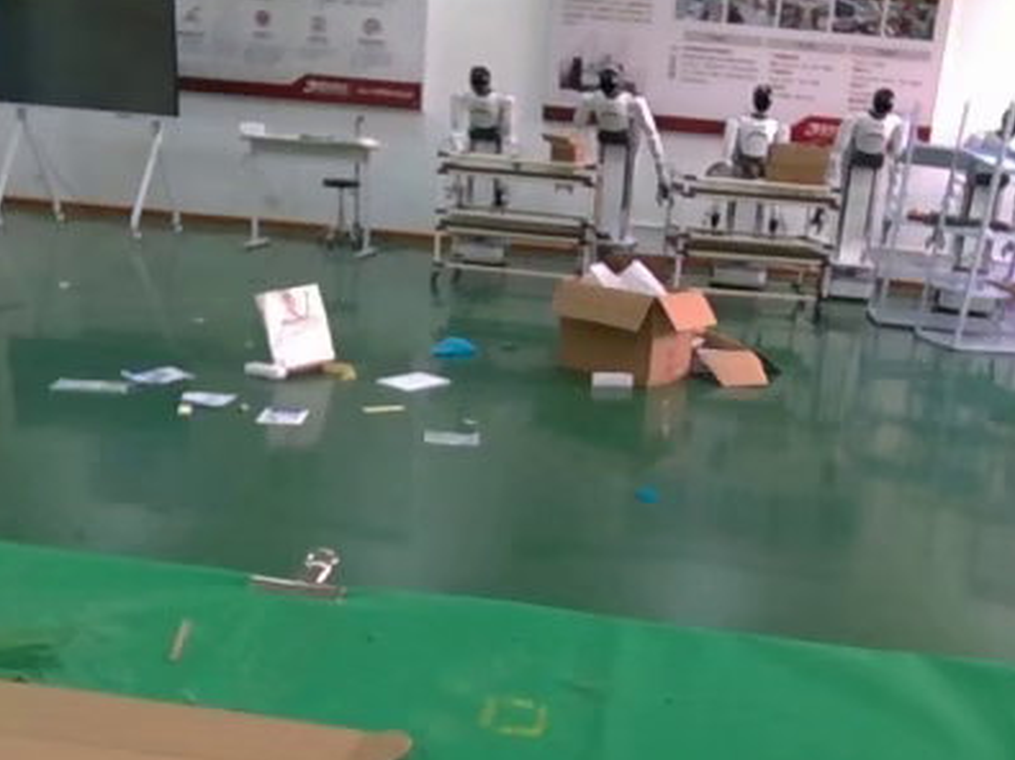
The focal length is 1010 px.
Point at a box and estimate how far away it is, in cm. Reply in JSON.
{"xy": [612, 332], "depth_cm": 427.2}
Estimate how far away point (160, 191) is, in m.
6.05
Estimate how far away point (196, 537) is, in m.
2.69
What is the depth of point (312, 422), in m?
3.66
